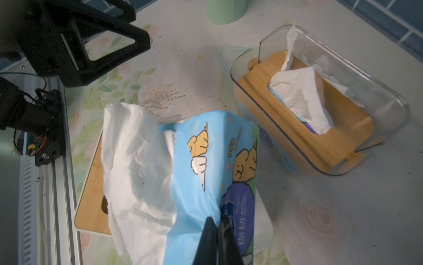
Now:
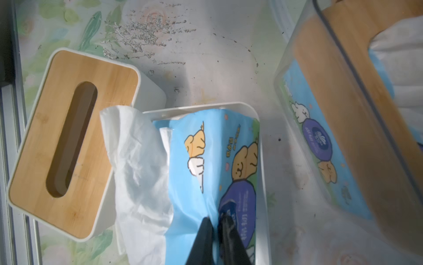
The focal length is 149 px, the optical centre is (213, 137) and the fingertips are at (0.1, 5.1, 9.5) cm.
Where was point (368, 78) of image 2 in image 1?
[271, 99]
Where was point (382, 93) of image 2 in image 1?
[279, 104]
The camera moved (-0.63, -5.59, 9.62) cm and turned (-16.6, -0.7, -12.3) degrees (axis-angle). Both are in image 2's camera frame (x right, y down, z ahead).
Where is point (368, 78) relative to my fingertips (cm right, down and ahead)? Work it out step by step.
Match in image 1: (271, 99)
Lens distortion: small
Without the rotation = (271, 99) rotated by (16.6, 0.7, 12.3) degrees = (292, 64)
Shift in x = 292 - 368 = -76 px
Pixels from centre = 292 - 213 = 79 px
Depth = (focal length * move right - pixels from centre * move ahead) / shift = (149 * (-0.63) - 79 * 9.62) / (-76) = (-93.87 - 759.98) / (-76) = -853.85 / (-76) = 11.2 cm
Right of the camera: about 11.7 cm
Down from the camera: about -4.2 cm
From the fingertips = (right, down, depth) - fingertips = (11.7, -4.2, 11.2) - (0.1, 5.1, 9.5) = (11.6, -9.3, 1.7) cm
Would closing now pinch that exact spot? no
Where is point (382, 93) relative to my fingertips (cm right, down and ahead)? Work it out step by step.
Match in image 1: (279, 104)
Lens distortion: small
Without the rotation = (279, 104) rotated by (16.6, 0.7, 12.3) degrees = (299, 72)
Shift in x = 299 - 382 = -83 px
Pixels from centre = 299 - 213 = 86 px
Depth = (focal length * move right - pixels from centre * move ahead) / shift = (149 * (-0.63) - 86 * 9.62) / (-83) = (-93.87 - 827.32) / (-83) = -921.19 / (-83) = 11.1 cm
Right of the camera: about 12.6 cm
Down from the camera: about -3.0 cm
From the fingertips = (right, down, depth) - fingertips = (12.6, -3.0, 11.1) - (0.1, 5.1, 9.5) = (12.5, -8.1, 1.6) cm
Would closing now pinch that exact spot? no
